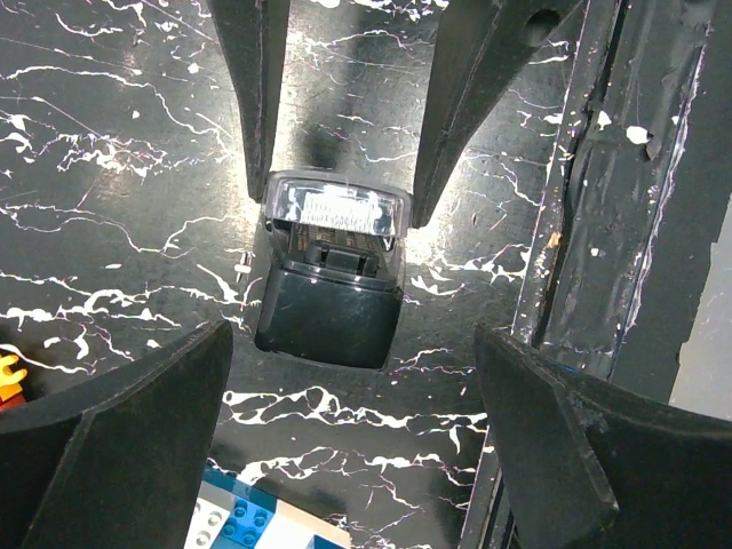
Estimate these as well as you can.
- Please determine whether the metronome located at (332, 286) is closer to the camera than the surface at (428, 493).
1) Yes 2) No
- 1
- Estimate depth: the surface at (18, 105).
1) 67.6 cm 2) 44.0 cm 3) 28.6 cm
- 3
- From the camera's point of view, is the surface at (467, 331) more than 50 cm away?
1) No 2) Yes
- 1
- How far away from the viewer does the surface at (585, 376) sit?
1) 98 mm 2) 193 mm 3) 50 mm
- 1
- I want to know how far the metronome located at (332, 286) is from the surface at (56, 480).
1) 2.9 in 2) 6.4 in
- 1
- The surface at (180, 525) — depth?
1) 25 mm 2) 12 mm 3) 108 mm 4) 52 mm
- 3
